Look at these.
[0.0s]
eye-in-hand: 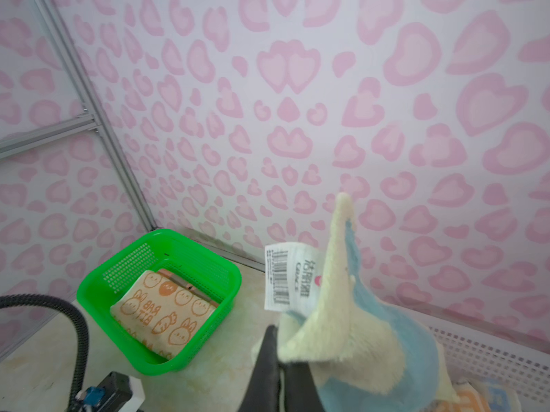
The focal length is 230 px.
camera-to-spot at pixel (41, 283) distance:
66.4 centimeters
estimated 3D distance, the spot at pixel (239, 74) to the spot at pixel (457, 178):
42.3 centimeters
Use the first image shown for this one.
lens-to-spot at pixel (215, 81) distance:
48.2 centimeters
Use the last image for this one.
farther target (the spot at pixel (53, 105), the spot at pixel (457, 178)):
the spot at pixel (53, 105)
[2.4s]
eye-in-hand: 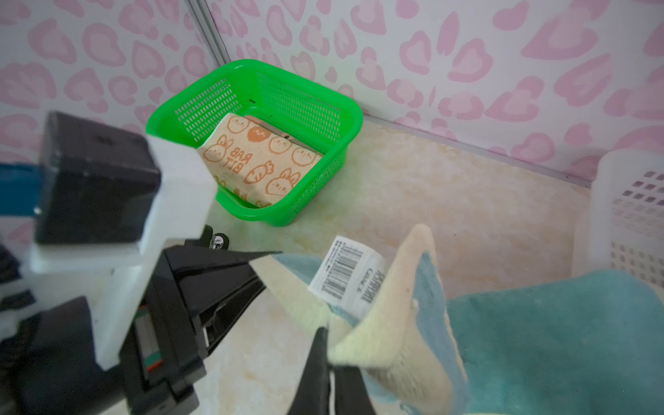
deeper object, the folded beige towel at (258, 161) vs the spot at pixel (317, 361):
the folded beige towel at (258, 161)
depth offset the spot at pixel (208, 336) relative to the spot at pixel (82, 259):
8.3 centimeters
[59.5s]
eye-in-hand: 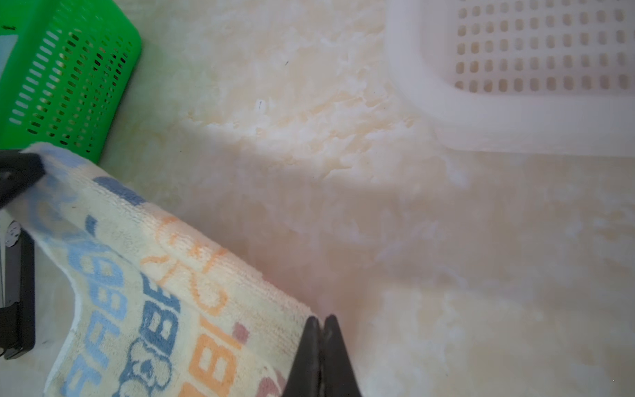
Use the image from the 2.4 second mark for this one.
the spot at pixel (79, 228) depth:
7.0 centimeters
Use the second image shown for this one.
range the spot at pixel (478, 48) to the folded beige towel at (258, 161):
39.6 centimeters
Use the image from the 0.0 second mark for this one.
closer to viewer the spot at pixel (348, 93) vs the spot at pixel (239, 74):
the spot at pixel (348, 93)
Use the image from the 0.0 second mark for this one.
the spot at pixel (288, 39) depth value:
38.2 centimeters
